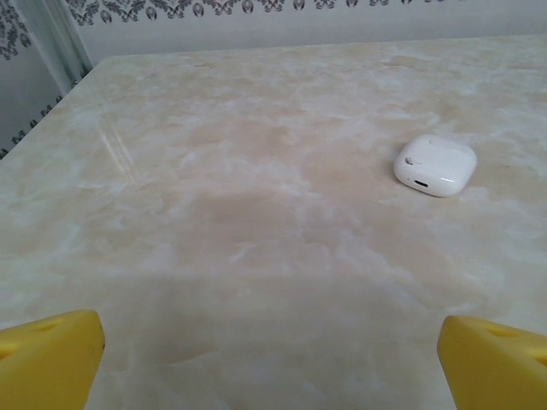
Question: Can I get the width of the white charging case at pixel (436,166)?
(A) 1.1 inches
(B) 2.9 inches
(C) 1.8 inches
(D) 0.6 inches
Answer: (C)

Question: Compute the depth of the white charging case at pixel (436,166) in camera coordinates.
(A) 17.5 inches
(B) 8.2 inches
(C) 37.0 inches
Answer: (B)

